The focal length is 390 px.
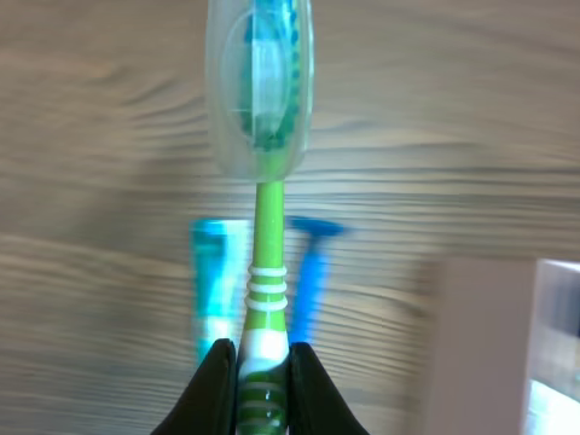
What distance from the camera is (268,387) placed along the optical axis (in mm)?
81

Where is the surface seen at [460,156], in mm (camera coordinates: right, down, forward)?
(126, -45, 298)

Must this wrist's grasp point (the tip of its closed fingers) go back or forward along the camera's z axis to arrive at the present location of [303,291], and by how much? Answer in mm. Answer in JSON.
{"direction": "forward", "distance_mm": 172}

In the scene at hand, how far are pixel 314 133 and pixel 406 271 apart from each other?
118 millimetres

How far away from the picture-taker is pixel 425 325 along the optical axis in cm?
28.7

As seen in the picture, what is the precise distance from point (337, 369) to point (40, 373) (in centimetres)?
19.4

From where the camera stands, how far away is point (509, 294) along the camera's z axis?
9.87 inches

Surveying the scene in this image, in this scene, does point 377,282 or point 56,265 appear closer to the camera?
point 56,265

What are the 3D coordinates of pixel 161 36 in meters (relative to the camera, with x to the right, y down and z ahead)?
(-0.087, -0.123, 0.261)

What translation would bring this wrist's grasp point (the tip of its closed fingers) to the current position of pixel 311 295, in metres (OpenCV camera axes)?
(0.020, 0.019, 0.172)

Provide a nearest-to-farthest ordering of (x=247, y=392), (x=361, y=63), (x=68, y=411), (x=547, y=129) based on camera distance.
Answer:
(x=247, y=392) < (x=68, y=411) < (x=361, y=63) < (x=547, y=129)

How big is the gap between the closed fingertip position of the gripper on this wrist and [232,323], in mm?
160

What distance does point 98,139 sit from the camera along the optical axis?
0.820 feet

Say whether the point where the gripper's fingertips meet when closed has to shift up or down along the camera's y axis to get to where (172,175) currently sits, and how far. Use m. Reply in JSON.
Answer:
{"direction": "up", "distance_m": 0.062}

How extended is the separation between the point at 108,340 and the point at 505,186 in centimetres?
30.3

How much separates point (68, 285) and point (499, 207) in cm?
30.9

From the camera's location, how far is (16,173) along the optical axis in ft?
0.79

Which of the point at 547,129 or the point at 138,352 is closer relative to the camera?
the point at 138,352

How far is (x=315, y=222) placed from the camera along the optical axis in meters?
0.27

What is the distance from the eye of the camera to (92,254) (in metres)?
0.25

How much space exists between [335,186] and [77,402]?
0.22m

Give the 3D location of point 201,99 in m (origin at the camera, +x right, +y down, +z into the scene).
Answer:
(-0.061, -0.080, 0.264)

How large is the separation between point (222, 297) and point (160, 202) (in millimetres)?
75

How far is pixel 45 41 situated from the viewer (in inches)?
9.70

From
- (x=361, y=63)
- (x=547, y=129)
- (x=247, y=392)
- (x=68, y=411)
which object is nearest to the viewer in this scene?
(x=247, y=392)

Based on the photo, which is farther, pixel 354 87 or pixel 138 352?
pixel 354 87

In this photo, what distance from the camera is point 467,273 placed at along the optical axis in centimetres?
28.3
